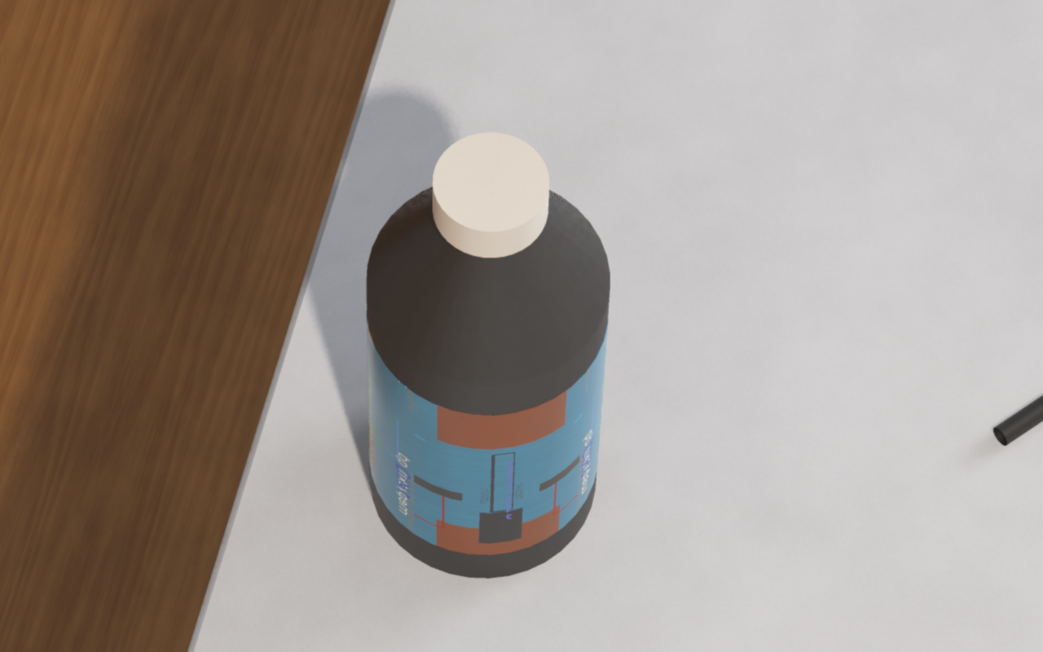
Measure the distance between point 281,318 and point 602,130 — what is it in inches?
26.82

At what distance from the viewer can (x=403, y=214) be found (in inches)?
47.75

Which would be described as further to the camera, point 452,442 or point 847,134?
point 847,134

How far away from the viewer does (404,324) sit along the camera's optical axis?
120.0 centimetres

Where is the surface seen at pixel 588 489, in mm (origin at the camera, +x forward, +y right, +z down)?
(1290, 19, 46)

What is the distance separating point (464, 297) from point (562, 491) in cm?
10.1

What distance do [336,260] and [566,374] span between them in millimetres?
157

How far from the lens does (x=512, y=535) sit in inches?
50.21

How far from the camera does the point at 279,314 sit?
2.04 metres

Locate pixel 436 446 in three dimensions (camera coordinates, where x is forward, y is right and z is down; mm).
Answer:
(1234, -23, 33)

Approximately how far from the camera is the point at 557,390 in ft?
3.98

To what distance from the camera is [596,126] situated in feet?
4.50

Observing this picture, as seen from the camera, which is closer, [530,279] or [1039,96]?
[530,279]

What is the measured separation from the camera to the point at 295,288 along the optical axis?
2.05 metres

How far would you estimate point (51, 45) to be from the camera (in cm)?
210.8

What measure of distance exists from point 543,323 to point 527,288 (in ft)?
0.04

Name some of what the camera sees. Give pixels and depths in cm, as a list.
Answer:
- bottle [486,363]: 119.5 cm

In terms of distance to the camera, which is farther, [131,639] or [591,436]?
[131,639]
